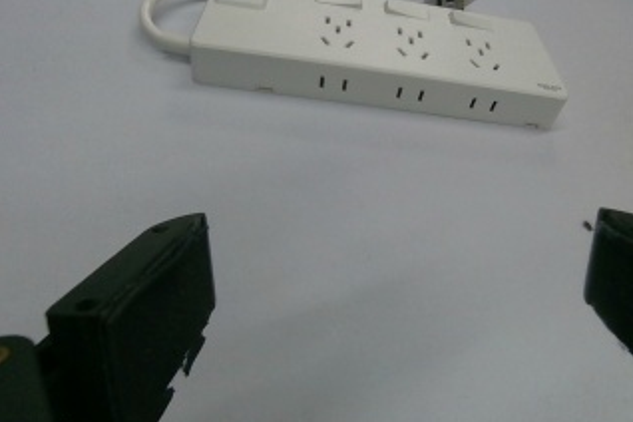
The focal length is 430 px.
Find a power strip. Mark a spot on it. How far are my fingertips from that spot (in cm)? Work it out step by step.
Where the fingertips would meet: at (393, 229), depth ≈ 11.2 cm
Power strip: at (291, 38), depth ≈ 23.9 cm
Ahead = object depth − fingertip depth = 23.9 − 11.2 = 12.7 cm
Right of the fingertips ≈ -4.4 cm
Down from the fingertips ≈ -9.8 cm
Distance = √(ahead² + right² + down²) = √(12.7² + (-4.4)² + (-9.8)²) = 16.6 cm
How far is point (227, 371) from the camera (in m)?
0.145
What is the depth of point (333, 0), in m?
0.271
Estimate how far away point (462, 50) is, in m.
0.261
